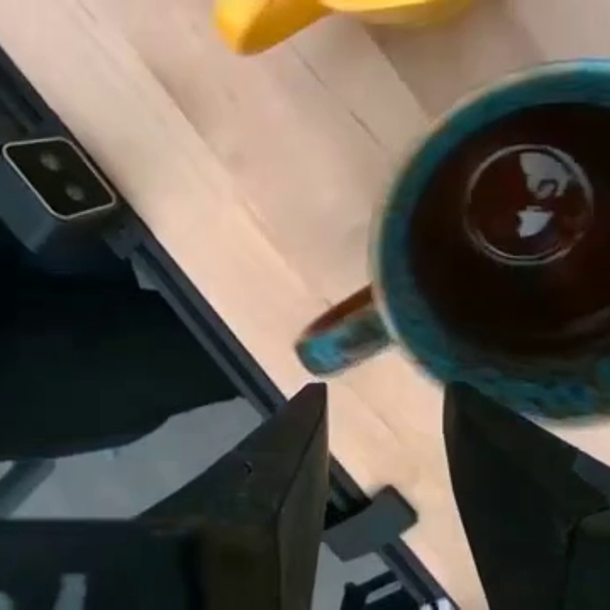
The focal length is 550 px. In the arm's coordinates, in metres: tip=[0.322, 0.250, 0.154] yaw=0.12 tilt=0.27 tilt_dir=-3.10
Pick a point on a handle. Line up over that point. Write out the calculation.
Handle: pixel (346, 336)
Spot straight below the gripper: (435, 288)
Error right in the picture ~ -0.026 m
Error up in the picture ~ -0.012 m
Picture right, in the arm's axes = (cos(yaw), sin(yaw)) = (cos(0.12), sin(0.12)) = (0.993, 0.120)
Picture up, in the arm's axes = (-sin(yaw), cos(yaw)) = (-0.120, 0.993)
Move = error right * picture right + error up * picture up = -0.026 * (0.993, 0.120) + (-0.012) * (-0.120, 0.993) = (-0.024, -0.015) m
New position = tip + move = (0.322, 0.250) + (-0.024, -0.015) = (0.298, 0.235) m
Distance to move = sqrt((-0.024)**2 + (-0.015)**2) = 0.028 m
Already lined up (within 0.02 m)? 0.028 >= 0.02, so no
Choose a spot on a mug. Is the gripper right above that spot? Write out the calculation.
Mug: pixel (568, 243)
Spot straight below the gripper: (435, 288)
Error right in the picture ~ 0.050 m
Error up in the picture ~ 0.002 m
Picture right, in the arm's axes = (cos(yaw), sin(yaw)) = (cos(0.12), sin(0.12)) = (0.993, 0.120)
Picture up, in the arm's axes = (-sin(yaw), cos(yaw)) = (-0.120, 0.993)
Move = error right * picture right + error up * picture up = 0.050 * (0.993, 0.120) + 0.002 * (-0.120, 0.993) = (0.049, 0.008) m
New position = tip + move = (0.322, 0.250) + (0.049, 0.008) = (0.371, 0.258) m
Distance to move = sqrt(0.049**2 + 0.008**2) = 0.050 m
Lined up (within 0.02 m)? 0.050 >= 0.02, so no
